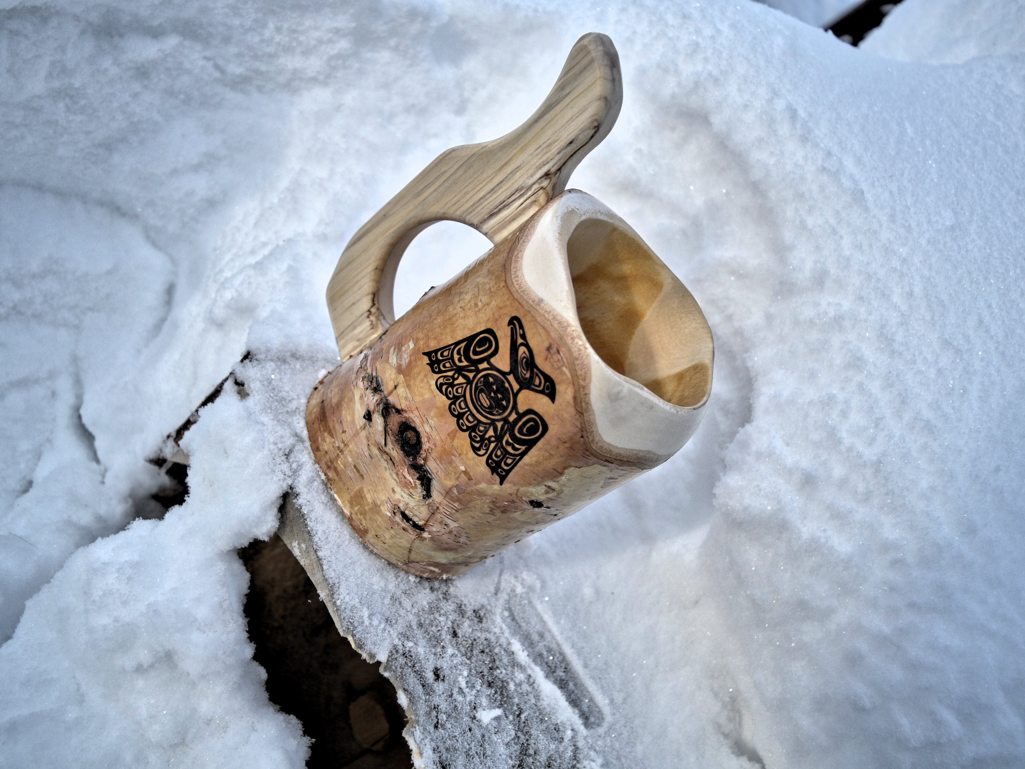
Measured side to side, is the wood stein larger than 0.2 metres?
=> no
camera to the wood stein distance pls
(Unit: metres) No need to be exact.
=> roughly 0.28 metres
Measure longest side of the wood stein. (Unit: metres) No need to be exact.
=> roughly 0.20 metres
